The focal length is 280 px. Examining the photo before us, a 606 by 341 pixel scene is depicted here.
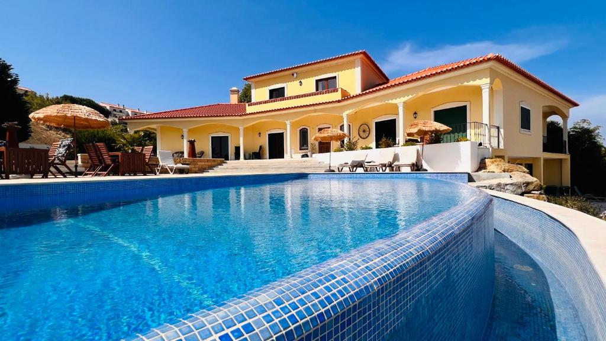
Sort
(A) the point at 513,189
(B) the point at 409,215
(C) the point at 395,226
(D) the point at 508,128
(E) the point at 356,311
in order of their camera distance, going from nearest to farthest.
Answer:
(E) the point at 356,311
(C) the point at 395,226
(B) the point at 409,215
(A) the point at 513,189
(D) the point at 508,128

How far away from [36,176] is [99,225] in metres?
11.0

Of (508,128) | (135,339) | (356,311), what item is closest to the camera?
(135,339)

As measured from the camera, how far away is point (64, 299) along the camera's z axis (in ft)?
5.16

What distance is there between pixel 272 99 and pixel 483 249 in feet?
57.7

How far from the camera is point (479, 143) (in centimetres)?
1092

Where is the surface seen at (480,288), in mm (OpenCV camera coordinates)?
(1675, 1116, 2621)

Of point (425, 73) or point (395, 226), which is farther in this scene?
point (425, 73)

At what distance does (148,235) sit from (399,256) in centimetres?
265

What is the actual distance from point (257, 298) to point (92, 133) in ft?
94.1

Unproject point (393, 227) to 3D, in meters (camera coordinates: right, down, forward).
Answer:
(0.95, 0.59, 2.89)

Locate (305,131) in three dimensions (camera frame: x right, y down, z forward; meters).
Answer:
(0.19, -2.76, 19.47)

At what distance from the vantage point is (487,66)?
10820 millimetres

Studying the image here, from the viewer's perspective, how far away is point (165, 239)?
2.78 m

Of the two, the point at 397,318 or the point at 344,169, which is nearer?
the point at 397,318

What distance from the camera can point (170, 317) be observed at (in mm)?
1390

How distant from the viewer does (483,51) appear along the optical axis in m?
12.6

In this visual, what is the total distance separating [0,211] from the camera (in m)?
4.70

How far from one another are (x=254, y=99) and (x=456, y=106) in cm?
1387

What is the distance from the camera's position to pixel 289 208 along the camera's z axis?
4492 millimetres

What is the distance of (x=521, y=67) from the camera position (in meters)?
13.1

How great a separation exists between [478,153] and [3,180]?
14.5 metres
